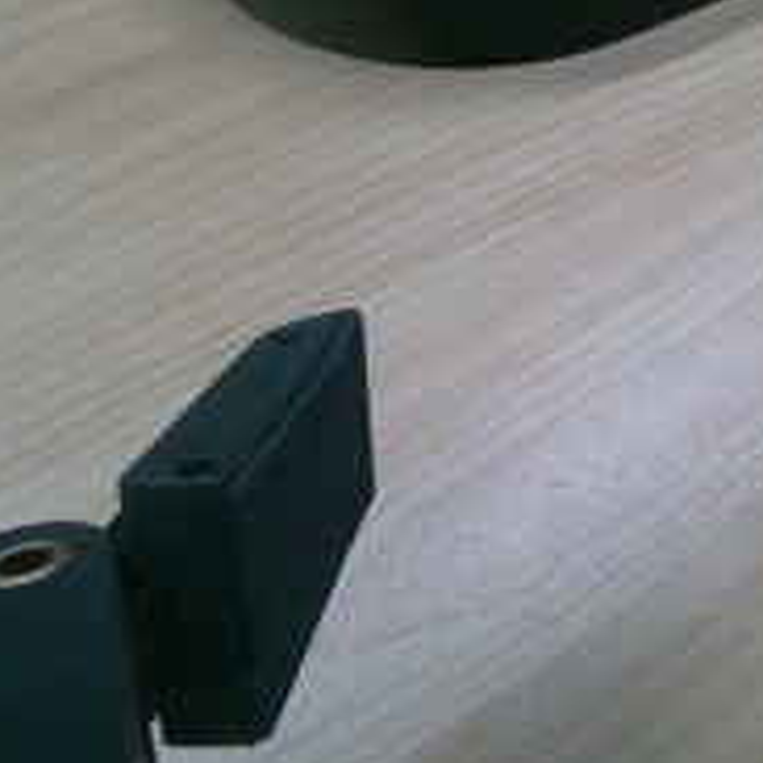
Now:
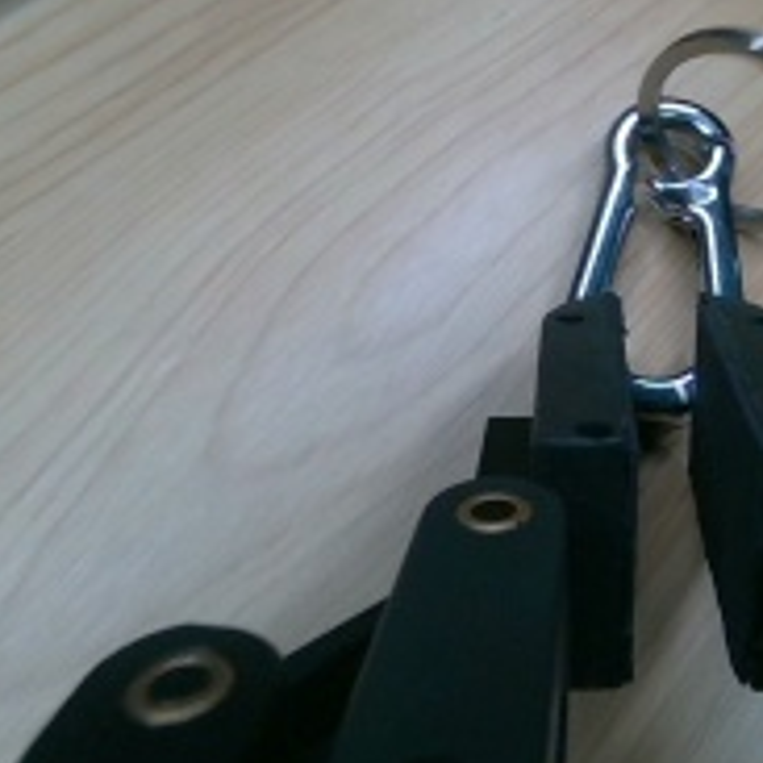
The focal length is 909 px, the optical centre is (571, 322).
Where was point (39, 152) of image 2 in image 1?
out of view
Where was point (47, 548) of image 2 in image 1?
out of view
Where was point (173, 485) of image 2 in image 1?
out of view
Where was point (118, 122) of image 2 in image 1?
out of view
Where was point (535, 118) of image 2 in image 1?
out of view
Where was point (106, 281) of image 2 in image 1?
out of view
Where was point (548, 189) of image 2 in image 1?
out of view
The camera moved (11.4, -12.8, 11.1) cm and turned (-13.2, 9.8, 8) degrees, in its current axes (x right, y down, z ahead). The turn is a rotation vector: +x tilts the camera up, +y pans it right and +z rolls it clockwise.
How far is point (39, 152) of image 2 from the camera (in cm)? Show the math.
Match in image 1: out of view, so can't triangulate
Depth ≈ 12.4 cm
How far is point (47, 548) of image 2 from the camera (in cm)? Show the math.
Match in image 1: out of view, so can't triangulate
Depth ≈ 9.9 cm
